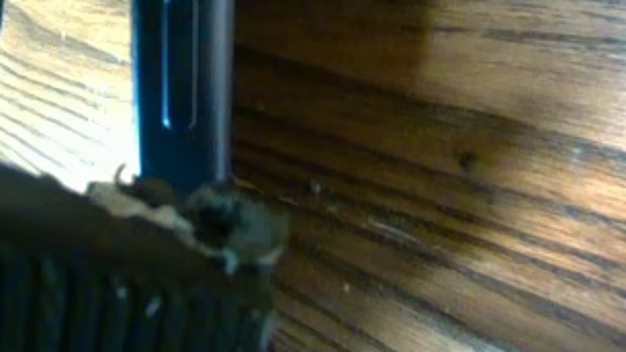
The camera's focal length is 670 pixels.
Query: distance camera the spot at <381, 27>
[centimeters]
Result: 9.3 cm
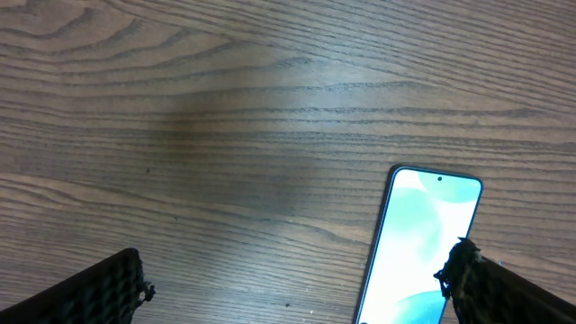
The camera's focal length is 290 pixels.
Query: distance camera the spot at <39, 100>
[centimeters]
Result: 19.8 cm
